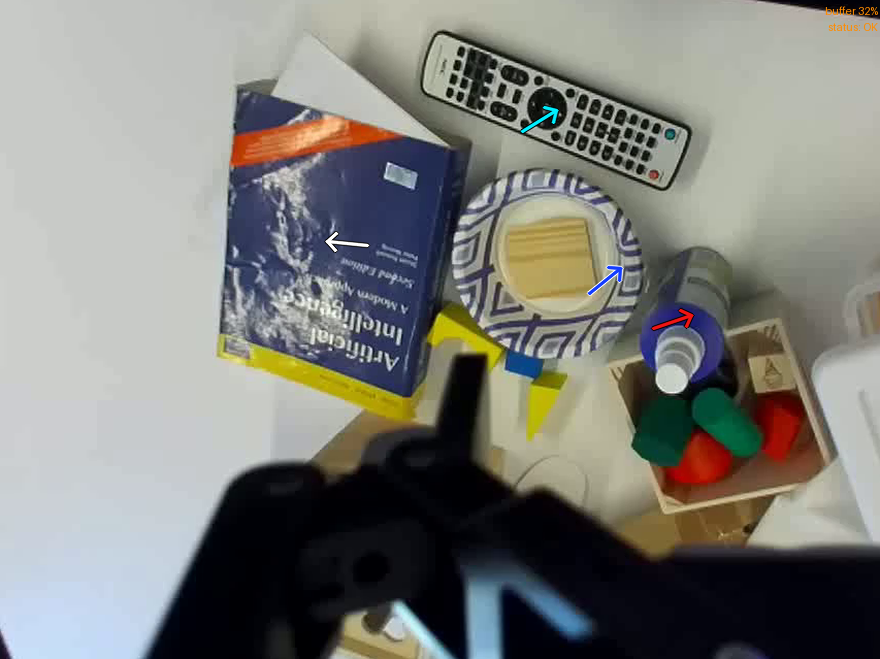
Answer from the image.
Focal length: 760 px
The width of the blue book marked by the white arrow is 0.185 metres.
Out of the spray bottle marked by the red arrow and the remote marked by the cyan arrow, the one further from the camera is the remote.
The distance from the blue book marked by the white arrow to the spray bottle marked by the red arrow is 0.307 metres.
